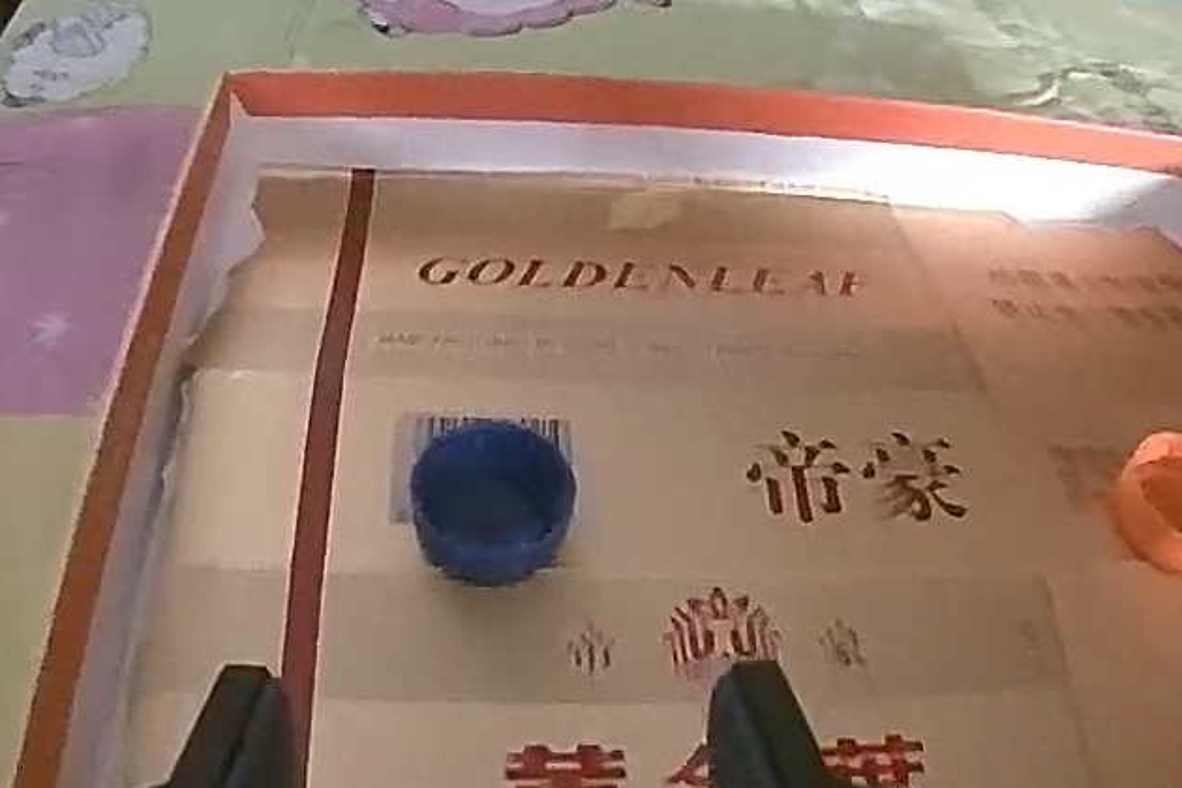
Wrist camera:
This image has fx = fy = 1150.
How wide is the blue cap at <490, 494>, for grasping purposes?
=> About 3cm
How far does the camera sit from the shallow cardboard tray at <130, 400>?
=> About 21cm
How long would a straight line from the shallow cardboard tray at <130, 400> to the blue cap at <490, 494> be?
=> About 7cm
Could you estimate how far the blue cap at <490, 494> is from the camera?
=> About 21cm
